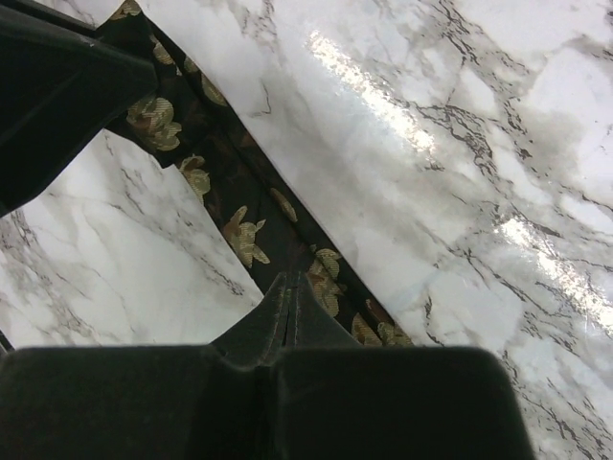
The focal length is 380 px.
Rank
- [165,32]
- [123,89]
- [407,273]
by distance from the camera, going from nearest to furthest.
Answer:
1. [123,89]
2. [407,273]
3. [165,32]

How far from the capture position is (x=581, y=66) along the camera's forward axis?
0.477ft

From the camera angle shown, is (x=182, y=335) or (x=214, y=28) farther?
(x=182, y=335)

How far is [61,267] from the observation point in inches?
9.54

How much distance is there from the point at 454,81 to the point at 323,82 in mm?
58

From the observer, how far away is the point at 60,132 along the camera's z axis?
0.133 metres

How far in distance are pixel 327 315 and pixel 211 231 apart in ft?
0.400

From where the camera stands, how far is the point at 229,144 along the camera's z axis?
0.190 metres

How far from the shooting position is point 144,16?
0.144 m

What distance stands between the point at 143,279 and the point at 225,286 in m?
0.056

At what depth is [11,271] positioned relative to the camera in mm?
258

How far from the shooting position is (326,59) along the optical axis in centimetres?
17.5

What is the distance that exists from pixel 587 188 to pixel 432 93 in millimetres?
74

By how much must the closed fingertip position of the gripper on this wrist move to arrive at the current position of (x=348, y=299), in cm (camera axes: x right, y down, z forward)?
(2.5, 1.3, 3.2)

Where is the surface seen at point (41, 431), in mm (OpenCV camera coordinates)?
(-21, 16, 30)

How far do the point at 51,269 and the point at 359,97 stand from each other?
0.224 m

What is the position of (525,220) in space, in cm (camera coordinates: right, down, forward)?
(9.1, -0.5, 15.8)

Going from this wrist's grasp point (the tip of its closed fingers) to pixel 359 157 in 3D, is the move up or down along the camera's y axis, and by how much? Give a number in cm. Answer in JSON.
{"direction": "up", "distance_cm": 5.4}

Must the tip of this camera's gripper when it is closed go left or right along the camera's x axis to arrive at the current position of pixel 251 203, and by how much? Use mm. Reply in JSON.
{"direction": "left", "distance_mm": 23}

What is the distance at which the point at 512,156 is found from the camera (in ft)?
0.513

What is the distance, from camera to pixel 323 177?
0.182m

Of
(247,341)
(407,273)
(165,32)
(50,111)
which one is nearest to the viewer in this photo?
(247,341)

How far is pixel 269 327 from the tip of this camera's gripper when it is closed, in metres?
0.058

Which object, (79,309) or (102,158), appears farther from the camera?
(79,309)

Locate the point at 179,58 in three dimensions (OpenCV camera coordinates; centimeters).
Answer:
(-6.4, -8.5, 18.3)

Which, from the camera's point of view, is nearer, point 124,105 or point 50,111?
point 50,111

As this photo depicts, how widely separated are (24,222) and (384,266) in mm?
237
